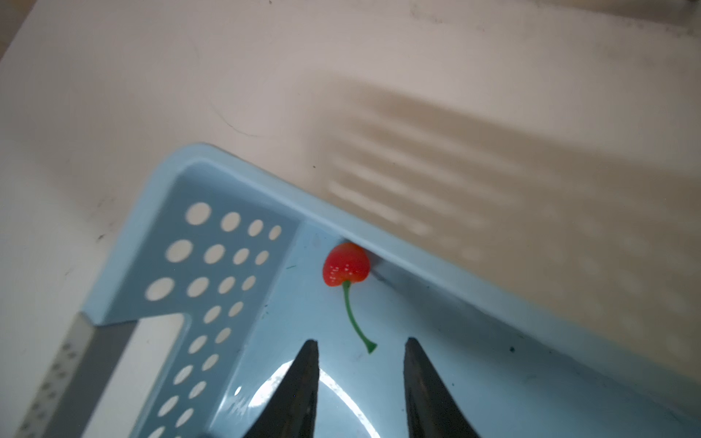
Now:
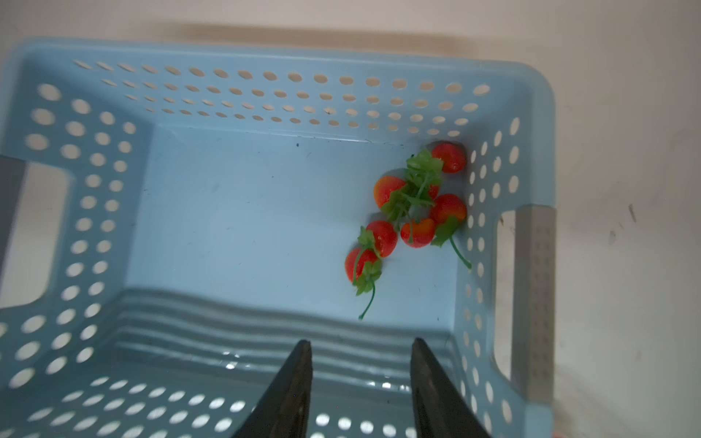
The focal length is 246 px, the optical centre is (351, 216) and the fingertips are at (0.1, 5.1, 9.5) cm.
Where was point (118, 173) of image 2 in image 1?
[242, 293]
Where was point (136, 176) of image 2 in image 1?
[261, 290]
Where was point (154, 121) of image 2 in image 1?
[302, 218]
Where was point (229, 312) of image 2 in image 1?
out of view
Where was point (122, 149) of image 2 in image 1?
[257, 261]
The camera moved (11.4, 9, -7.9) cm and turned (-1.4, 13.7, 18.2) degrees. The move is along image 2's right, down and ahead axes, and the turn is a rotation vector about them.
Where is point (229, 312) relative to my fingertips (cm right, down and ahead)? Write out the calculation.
In image 1: out of view, so can't triangulate
Depth ≈ 20.4 cm
Right of the camera ≈ -10.2 cm
Down from the camera ≈ 7.5 cm
Offset = (right, down, depth) − fingertips = (-10.2, 7.5, 20.4) − (0.1, 5.1, 9.5) = (-10.3, 2.4, 10.9) cm
Between the fingers? no
